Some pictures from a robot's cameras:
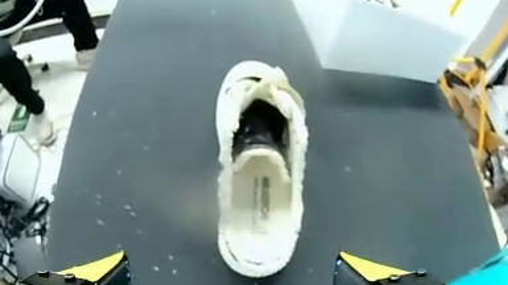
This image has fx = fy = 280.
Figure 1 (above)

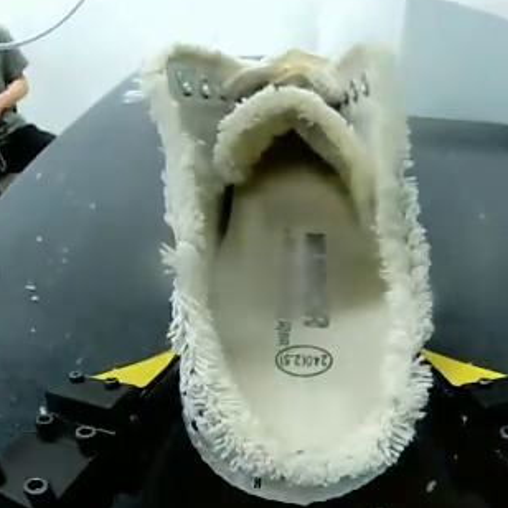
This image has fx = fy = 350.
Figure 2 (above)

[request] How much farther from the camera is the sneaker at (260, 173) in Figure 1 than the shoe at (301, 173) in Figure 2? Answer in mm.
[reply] 141 mm
